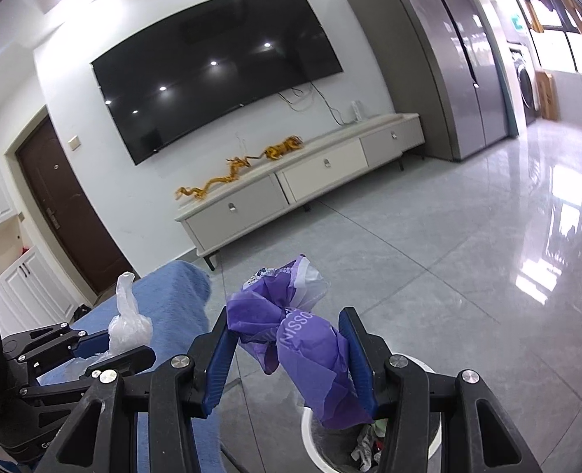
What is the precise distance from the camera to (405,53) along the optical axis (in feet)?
4.263

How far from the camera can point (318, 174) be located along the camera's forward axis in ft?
5.026

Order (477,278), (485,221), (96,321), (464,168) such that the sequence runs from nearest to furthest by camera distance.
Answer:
(96,321) → (477,278) → (485,221) → (464,168)

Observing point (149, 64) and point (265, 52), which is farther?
point (265, 52)

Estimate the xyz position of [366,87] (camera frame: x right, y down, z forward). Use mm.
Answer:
(594, -1182, 1683)

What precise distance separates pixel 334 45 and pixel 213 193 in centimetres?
143.2

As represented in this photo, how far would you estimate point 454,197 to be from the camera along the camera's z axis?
1184 millimetres

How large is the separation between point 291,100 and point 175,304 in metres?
1.572

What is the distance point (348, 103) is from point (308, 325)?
6.411 feet

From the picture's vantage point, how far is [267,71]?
1.396 metres

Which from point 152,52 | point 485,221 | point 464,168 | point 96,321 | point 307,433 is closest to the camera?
point 307,433

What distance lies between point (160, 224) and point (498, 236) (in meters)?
1.970

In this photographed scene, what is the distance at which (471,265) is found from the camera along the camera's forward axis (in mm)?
777

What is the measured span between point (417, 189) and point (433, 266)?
0.710 metres

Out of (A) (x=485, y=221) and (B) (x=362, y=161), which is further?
(B) (x=362, y=161)

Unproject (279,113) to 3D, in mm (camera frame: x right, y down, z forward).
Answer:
(-77, -841, 1586)

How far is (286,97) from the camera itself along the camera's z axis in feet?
5.112

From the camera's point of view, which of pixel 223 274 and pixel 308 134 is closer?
pixel 223 274

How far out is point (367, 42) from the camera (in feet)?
5.045

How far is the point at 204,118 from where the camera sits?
55.09 inches

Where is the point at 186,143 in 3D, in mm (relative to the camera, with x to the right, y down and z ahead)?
(-672, -612, 1470)

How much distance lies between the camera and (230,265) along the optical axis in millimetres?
1477

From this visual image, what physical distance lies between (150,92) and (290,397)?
1.733 meters
